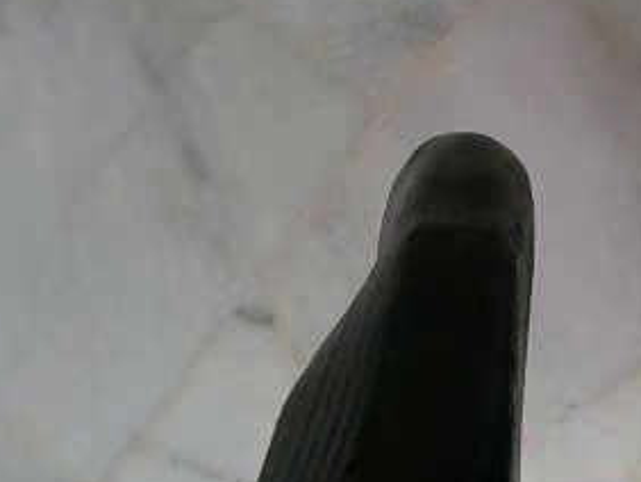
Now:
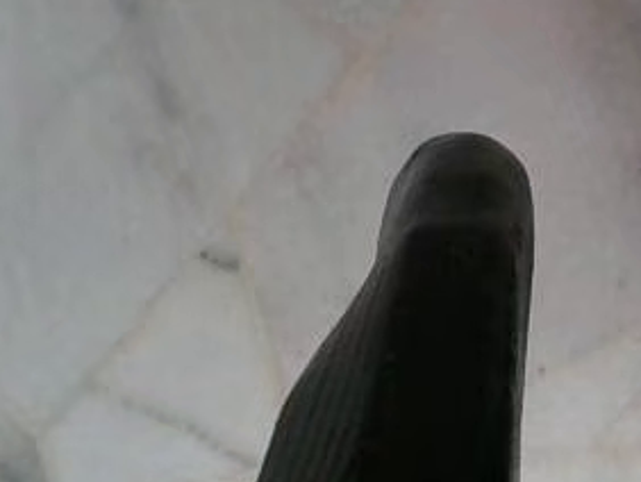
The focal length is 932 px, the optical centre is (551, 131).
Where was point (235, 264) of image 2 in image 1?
[270, 320]
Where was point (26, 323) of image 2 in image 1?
[73, 388]
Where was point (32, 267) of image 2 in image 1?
[77, 333]
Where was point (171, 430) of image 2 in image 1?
out of view
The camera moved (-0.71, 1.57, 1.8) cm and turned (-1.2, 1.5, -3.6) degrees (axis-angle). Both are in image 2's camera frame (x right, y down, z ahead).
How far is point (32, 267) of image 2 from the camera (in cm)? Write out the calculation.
Match in image 1: (77, 333)
Lens distortion: small
Without the rotation = (77, 333) rotated by (1.2, -1.5, 3.6) degrees = (37, 284)
Disparity in y = 284 - 267 = 17 px
Pixels from centre = 284 - 131 = 153 px
Depth = (focal length * move down - pixels from centre * move ahead) / disparity = (932 * 1.57 - 153 * 1.8) / 17 = (1463.24 - 275.4) / 17 = 1187.84 / 17 = 69.9 cm
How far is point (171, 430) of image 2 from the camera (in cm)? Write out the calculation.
Match in image 1: out of view, so can't triangulate
Estimated depth ≈ 68.1 cm
